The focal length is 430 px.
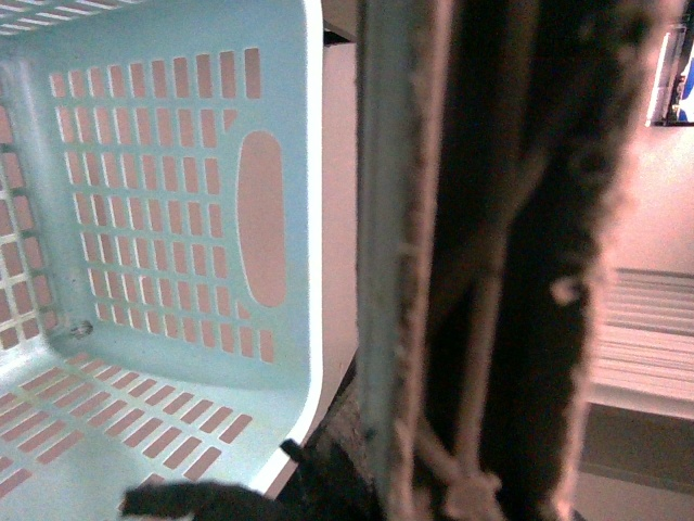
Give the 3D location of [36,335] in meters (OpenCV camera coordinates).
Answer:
(-0.219, 0.049, 0.302)

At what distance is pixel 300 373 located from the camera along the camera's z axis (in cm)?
27.7

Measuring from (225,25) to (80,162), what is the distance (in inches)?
5.51

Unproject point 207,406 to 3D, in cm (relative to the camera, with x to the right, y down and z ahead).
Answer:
(-9.0, 9.1, 28.1)

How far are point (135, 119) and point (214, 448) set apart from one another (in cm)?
20.4

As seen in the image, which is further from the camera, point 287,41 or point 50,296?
point 50,296

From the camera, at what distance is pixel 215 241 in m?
0.276

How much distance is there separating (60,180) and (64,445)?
0.560 ft

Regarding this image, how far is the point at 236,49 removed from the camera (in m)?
0.231

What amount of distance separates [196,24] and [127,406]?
0.236 metres

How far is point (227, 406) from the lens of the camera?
11.03 inches

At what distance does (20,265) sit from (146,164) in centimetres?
11.0

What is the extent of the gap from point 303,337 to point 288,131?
0.120m

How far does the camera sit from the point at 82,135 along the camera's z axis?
10.99 inches

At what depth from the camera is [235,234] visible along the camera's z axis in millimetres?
270

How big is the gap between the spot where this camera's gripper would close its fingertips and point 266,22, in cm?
19.4

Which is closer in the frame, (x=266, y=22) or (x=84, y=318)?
(x=266, y=22)

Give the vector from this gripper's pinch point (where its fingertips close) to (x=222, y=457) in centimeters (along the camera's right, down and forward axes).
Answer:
(-8.0, 8.8, 14.5)

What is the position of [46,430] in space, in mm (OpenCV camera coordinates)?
(-182, 99, 259)

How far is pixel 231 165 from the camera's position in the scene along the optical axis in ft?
0.838

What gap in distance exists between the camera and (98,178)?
288 millimetres

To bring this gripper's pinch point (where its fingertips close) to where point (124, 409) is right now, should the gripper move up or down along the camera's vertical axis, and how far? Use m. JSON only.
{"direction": "down", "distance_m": 0.071}

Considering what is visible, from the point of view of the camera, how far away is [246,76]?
23.4 cm

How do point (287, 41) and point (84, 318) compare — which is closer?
point (287, 41)
